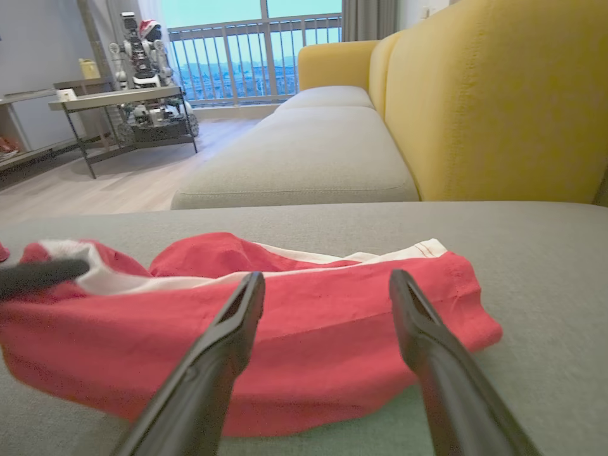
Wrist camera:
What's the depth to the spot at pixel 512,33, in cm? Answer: Maybe 47.3 cm.
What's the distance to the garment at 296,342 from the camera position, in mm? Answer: 180 mm.
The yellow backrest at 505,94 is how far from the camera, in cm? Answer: About 50.4 cm from the camera.
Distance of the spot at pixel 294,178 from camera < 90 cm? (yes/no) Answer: yes
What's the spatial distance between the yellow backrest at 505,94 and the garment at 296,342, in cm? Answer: Close to 54.5 cm.
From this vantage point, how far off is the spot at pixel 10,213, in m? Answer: Its depth is about 1.698 m.
